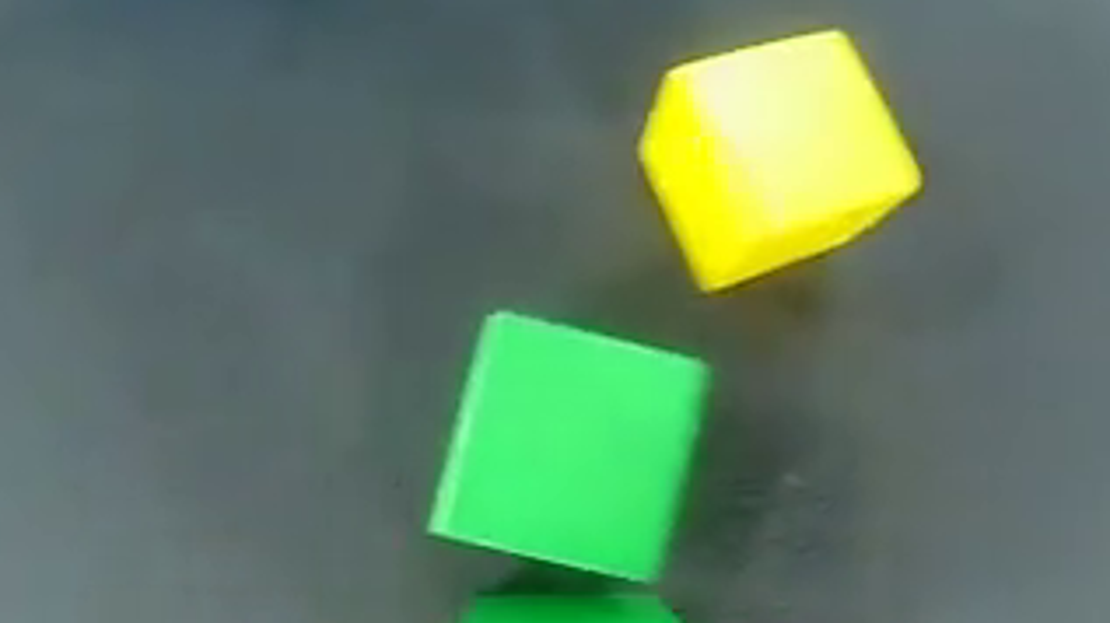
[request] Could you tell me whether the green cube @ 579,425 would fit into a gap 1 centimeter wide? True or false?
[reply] False.
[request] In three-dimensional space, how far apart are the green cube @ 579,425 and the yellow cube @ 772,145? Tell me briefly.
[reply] They're about 4.7 centimeters apart.
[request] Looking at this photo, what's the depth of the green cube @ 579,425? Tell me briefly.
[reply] 9.1 centimeters, roughly.
